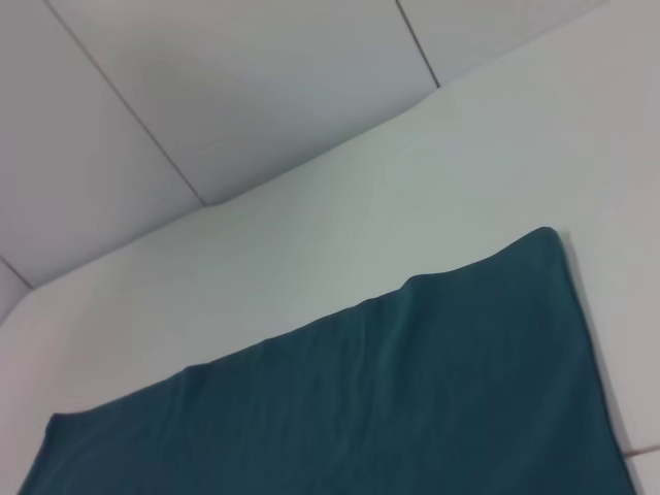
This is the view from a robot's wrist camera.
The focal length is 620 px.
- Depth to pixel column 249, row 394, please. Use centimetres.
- 52.3 cm.
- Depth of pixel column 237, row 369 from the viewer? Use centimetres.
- Estimated at 55.9 cm.
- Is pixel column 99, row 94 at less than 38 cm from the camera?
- No
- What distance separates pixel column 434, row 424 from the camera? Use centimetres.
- That's 39.3 cm.
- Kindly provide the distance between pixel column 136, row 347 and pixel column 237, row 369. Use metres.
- That's roughly 0.202 m.
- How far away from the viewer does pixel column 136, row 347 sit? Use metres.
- Looks like 0.708 m.
